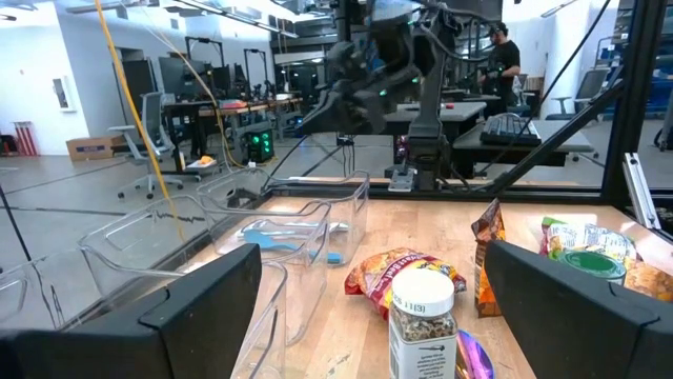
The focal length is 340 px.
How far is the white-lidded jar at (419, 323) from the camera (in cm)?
24.7
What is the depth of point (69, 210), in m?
3.336
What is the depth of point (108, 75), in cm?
541.4
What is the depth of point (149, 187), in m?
3.683
